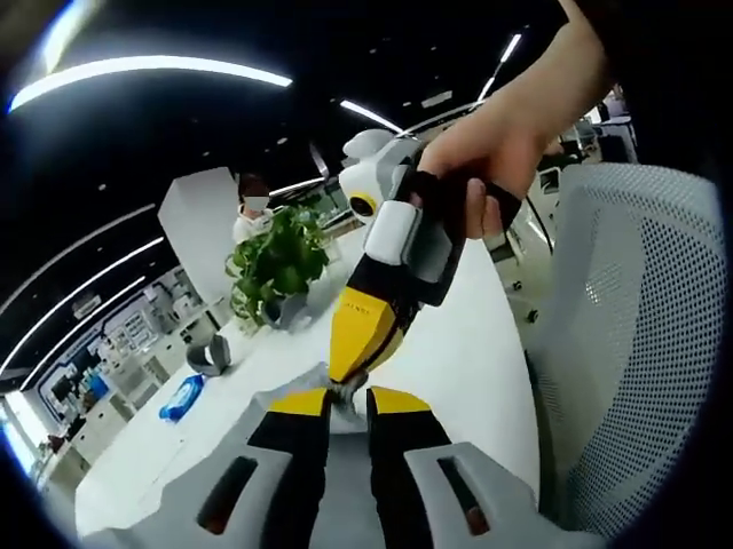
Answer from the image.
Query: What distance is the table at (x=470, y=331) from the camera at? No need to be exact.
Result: 12 in
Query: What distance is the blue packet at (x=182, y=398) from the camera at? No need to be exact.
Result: 18 in
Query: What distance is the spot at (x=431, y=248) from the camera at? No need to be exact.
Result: 5 in
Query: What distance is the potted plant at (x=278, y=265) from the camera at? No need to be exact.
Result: 25 in
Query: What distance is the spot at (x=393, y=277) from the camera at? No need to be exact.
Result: 5 in
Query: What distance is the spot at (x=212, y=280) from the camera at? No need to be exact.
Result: 121 in
